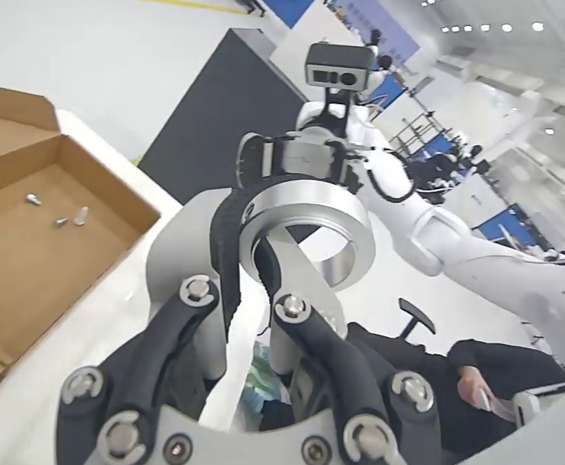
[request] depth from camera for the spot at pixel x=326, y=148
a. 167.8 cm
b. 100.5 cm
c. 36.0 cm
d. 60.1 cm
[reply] c
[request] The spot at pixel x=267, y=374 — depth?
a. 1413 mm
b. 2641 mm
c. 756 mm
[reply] a
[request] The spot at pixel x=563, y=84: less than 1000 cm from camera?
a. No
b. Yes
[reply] b
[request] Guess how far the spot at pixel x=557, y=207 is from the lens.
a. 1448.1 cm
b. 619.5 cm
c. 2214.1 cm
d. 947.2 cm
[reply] b
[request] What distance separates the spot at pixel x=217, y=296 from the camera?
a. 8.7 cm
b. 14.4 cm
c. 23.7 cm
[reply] a
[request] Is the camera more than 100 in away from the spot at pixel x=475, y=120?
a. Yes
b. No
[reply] a
